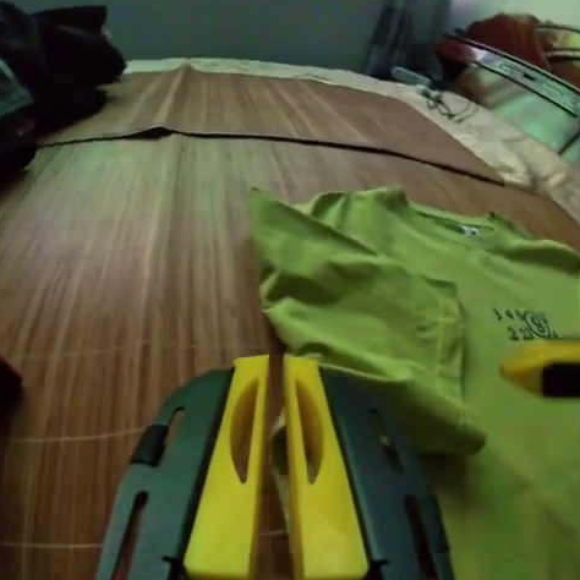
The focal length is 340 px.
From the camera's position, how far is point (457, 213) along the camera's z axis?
643 mm

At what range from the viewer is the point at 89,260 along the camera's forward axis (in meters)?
0.373

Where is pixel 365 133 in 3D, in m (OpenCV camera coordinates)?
(0.196, -0.415, 0.875)

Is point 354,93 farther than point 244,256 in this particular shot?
Yes

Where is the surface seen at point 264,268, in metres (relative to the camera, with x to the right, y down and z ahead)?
(-0.027, -0.024, 0.384)

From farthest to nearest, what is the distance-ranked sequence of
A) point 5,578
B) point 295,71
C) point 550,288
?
point 295,71, point 550,288, point 5,578

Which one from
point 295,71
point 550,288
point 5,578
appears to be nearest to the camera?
point 5,578

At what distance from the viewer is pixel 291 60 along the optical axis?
2.210 metres

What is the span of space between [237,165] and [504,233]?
20.22 inches

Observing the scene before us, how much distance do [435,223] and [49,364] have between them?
585 millimetres

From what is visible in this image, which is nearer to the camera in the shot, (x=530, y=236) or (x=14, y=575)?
(x=14, y=575)

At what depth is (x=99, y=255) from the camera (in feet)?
1.254

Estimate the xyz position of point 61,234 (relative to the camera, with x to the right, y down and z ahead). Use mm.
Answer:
(-297, -87, 403)

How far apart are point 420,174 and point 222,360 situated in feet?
2.156

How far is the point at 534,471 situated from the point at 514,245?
0.446 m

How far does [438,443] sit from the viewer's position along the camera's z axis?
0.821ft

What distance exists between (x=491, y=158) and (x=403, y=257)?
2.976 feet

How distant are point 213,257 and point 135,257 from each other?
0.092 meters

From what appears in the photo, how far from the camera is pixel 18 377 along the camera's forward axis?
0.782 ft

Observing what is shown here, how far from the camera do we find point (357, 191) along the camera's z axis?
0.604 m

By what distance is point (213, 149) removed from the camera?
0.637 meters

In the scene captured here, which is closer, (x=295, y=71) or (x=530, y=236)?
(x=530, y=236)

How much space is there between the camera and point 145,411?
0.251 meters
